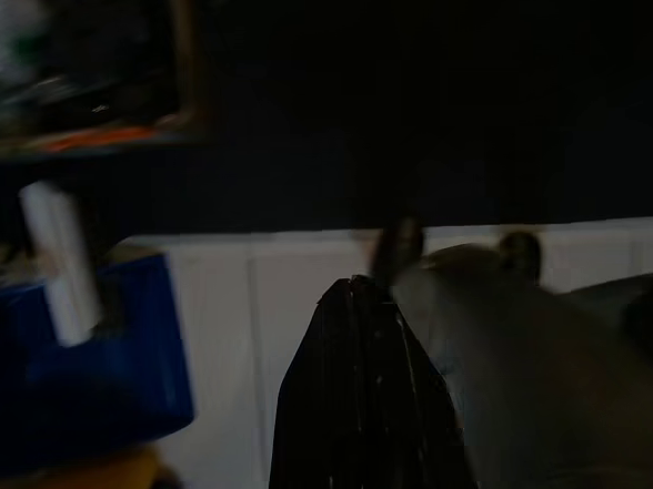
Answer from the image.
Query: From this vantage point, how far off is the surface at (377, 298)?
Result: 90 mm.
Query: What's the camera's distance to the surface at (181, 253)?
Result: 673 mm.
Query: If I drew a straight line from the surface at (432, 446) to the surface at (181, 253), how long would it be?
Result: 649 mm.
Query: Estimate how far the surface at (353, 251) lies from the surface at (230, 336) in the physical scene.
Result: 230 mm.
